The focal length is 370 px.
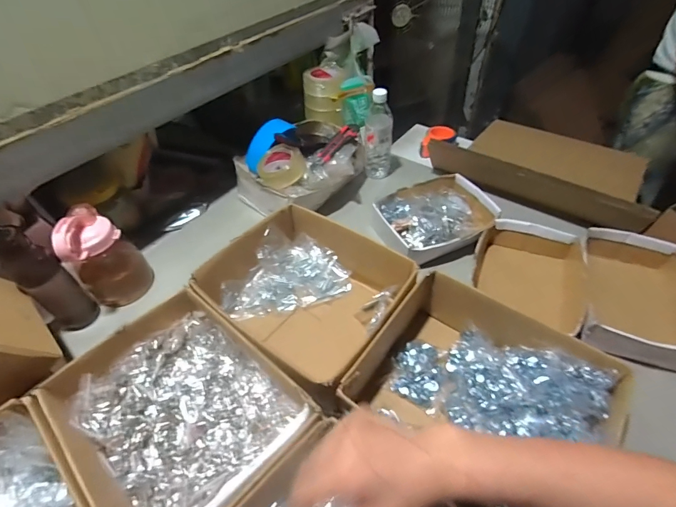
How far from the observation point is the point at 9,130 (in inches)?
21.51

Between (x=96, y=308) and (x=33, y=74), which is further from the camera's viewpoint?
(x=96, y=308)

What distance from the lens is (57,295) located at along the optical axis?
65.3 centimetres

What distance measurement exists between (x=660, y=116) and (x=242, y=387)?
1.522 metres

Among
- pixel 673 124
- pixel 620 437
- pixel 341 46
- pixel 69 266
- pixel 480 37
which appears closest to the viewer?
pixel 620 437

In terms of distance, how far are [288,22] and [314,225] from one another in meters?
0.514

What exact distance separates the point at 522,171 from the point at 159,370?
807mm

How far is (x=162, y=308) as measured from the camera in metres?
0.605

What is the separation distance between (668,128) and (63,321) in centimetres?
176.3

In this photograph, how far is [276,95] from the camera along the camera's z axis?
113.9 centimetres

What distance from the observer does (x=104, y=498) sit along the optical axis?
42.7cm

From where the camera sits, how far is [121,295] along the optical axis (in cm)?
74.2

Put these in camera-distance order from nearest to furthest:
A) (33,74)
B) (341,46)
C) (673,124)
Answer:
1. (33,74)
2. (341,46)
3. (673,124)

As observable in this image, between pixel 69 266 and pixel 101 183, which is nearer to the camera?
pixel 69 266

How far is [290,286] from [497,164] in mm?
545

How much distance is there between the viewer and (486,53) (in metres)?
1.901

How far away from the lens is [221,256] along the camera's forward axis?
0.664 metres

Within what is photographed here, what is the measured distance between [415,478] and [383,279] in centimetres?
42.8

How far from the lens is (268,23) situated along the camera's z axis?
2.714 ft

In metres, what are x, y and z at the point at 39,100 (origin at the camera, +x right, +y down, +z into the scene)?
(-0.460, -0.236, 0.565)

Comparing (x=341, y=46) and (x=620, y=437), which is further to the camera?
(x=341, y=46)

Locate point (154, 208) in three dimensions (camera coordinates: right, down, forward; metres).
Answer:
(-0.474, -0.117, 0.943)

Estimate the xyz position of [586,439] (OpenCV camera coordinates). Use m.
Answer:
(0.284, 0.212, 0.419)
